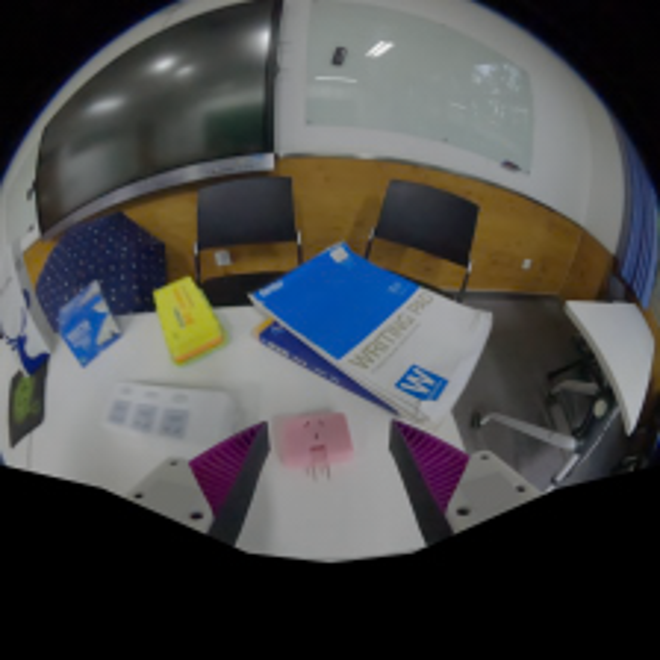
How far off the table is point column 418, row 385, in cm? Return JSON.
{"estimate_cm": 3.4}

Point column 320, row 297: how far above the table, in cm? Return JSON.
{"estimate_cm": 3.1}

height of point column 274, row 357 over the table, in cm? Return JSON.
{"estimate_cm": 0.0}

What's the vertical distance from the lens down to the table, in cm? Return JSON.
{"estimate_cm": 25.7}

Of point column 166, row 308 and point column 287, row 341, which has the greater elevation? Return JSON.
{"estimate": "point column 166, row 308"}

